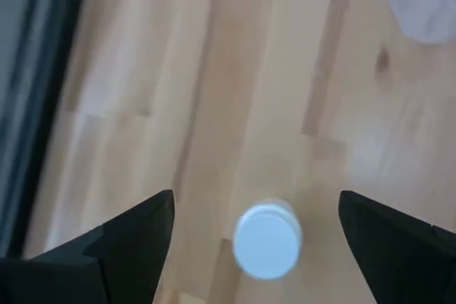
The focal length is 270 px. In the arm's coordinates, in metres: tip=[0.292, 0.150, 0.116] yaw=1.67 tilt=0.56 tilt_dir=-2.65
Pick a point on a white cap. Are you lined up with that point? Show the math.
White cap: at (268, 231)
Going straight down, the gripper lands at: (281, 201)
Gap right in the image ≈ -0.003 m
Gap up in the image ≈ -0.019 m
Image right, in the arm's axes = (cos(yaw), sin(yaw)) = (cos(1.67), sin(1.67)) = (-0.099, 0.995)
Image up, in the arm's axes = (-sin(yaw), cos(yaw)) = (-0.995, -0.099)
Move = gap right × image right + gap up × image up = -0.003 × (-0.099, 0.995) + (-0.019) × (-0.995, -0.099) = (0.019, -0.001) m
Goal = tip + move = (0.292, 0.150) + (0.019, -0.001) = (0.311, 0.149) m
Distance to move = √(0.019² + (-0.001)²) = 0.019 m
Lined up (within 0.02 m)? 0.019 < 0.02, so yes
